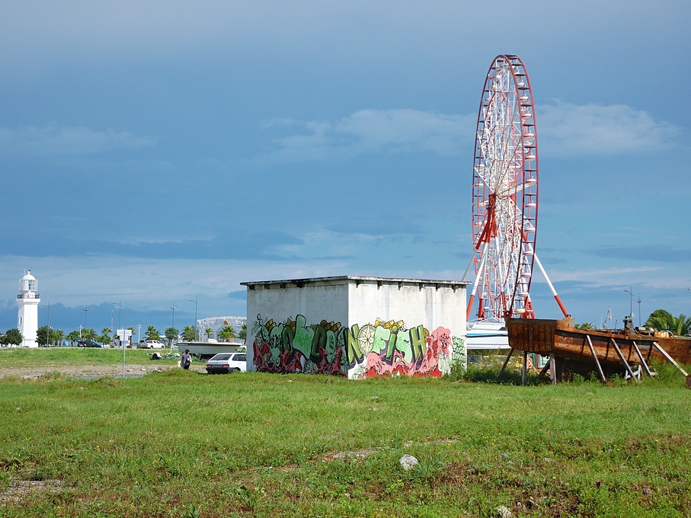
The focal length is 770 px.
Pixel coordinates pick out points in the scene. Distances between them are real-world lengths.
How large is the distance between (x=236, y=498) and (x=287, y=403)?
1073cm

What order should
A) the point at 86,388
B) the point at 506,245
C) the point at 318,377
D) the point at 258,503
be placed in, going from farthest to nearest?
the point at 506,245, the point at 318,377, the point at 86,388, the point at 258,503

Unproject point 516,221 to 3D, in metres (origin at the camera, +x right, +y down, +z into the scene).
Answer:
(11.60, -2.56, 52.21)

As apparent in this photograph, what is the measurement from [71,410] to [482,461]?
1216 cm

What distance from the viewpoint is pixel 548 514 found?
390 inches

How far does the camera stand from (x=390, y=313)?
122 feet

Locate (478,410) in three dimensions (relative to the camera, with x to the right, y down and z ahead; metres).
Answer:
(3.32, 3.79, 19.24)

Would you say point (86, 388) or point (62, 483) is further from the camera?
point (86, 388)

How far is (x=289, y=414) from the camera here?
61.6 ft

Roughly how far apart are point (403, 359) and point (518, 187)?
19.0m

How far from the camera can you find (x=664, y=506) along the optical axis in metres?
9.85

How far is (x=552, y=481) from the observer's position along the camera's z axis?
1100 centimetres

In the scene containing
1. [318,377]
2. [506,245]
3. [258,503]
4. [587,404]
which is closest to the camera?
[258,503]

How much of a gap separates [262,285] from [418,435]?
27.4 metres

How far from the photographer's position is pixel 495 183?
53.2 metres

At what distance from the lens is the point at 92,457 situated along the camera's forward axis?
43.6 ft

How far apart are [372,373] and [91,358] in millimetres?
48002

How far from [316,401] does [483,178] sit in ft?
117

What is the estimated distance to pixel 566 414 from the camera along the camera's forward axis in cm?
1759

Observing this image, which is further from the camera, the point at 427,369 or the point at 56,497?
the point at 427,369

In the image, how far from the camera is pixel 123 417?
18.3m

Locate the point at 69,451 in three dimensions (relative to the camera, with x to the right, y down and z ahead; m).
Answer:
(-5.00, 3.49, 13.99)

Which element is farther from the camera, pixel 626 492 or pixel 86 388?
pixel 86 388
